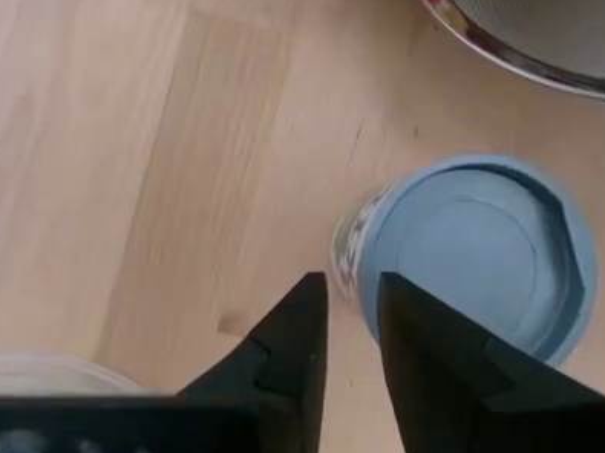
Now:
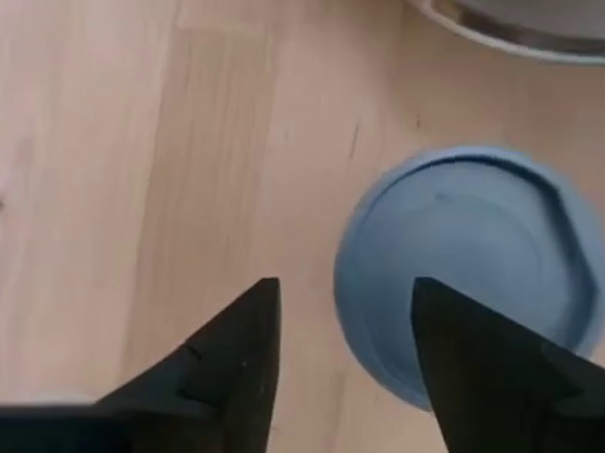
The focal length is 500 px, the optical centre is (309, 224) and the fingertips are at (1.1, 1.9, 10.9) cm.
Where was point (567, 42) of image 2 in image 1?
[553, 71]
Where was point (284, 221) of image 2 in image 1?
[281, 210]
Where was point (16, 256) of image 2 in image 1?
out of view
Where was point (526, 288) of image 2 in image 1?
[521, 288]
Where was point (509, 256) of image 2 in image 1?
[510, 259]
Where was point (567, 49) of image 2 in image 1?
[554, 78]
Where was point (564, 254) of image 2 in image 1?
[556, 261]
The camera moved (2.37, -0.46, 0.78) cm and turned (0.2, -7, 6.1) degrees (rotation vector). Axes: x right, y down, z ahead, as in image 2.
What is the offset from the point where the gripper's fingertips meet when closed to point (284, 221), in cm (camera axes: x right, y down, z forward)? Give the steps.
Match in image 1: (281, 210)
Lens distortion: small
With the camera's turn undone = (281, 210) rotated by (-0.2, 7, -6.1) degrees = (341, 212)
Disparity in x = 341 - 284 = 57 px
Pixels from centre = 341 - 309 = 32 px
Depth = (focal length × move right - pixels from centre × move ahead) / disparity = (500 × 2.37 - 32 × 0.78) / 57 = (1185 - 24.96) / 57 = 1160.04 / 57 = 20.4 cm
Right of the camera = (x - centre x) × depth / focal length = (284 - 309) × 20.4 / 500 = -1.0 cm
Down from the camera = (y - centre y) × depth / focal length = (221 - 224) × 20.4 / 500 = -0.1 cm
From the fingertips = (right, down, depth) - fingertips = (-1.0, -0.1, 20.4) - (1.1, 1.9, 10.9) = (-2.1, -2.0, 9.5) cm
Would closing now pinch that exact spot? no
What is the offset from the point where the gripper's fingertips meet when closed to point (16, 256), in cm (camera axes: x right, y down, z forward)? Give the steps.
Match in image 1: out of view, so can't triangulate
Depth ≈ 21.4 cm
Right of the camera ≈ -12.7 cm
Down from the camera ≈ 1.4 cm
From the fingertips = (right, down, depth) - fingertips = (-12.7, 1.4, 21.4) - (1.1, 1.9, 10.9) = (-13.8, -0.5, 10.5) cm
Would closing now pinch that exact spot? no
